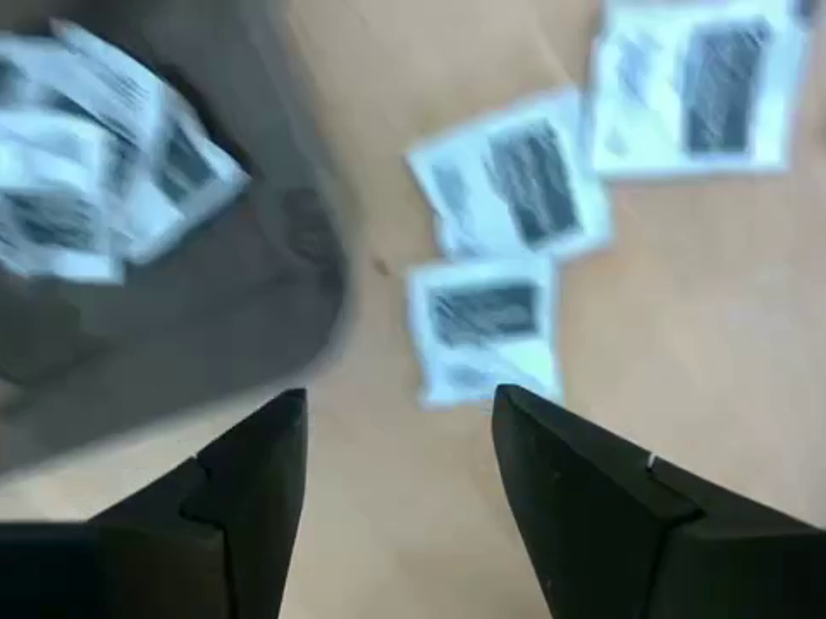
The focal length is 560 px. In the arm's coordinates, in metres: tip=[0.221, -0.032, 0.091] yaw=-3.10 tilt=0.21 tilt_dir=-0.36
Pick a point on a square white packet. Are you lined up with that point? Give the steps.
Square white packet: at (699, 61)
Where the gripper would land: (426, 293)
Offset right in the picture ≈ 0.077 m
Offset up in the picture ≈ 0.075 m
Picture right, in the arm's axes = (cos(yaw), sin(yaw)) = (cos(-3.10), sin(-3.10)) = (-0.999, -0.042)
Picture up, in the arm's axes = (-sin(yaw), cos(yaw)) = (0.042, -0.999)
Move = offset right · picture right + offset up · picture up = 0.077 · (-0.999, -0.042) + 0.075 · (0.042, -0.999) = (-0.074, -0.078) m
Target = tip + move = (0.221, -0.032) + (-0.074, -0.078) = (0.147, -0.110) m
Length of the move = √((-0.074)² + (-0.078)²) = 0.108 m
Lined up (within 0.02 m)? 0.108 ≥ 0.02, so no
